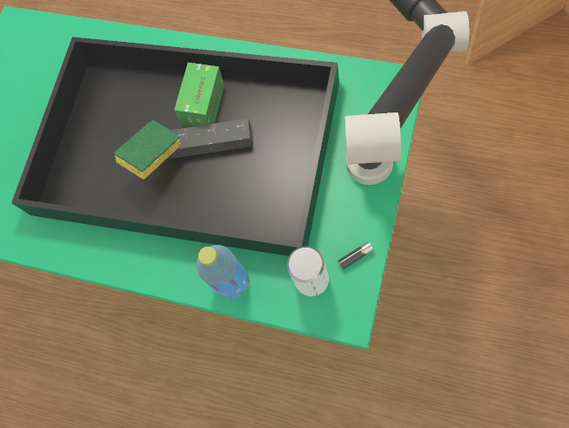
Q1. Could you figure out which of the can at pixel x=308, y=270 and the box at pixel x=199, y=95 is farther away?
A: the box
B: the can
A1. A

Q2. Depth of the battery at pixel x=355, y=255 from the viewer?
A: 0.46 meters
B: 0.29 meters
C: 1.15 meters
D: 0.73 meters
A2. C

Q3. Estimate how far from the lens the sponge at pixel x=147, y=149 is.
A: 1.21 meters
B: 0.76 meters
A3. A

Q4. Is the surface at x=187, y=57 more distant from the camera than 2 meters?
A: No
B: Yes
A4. A

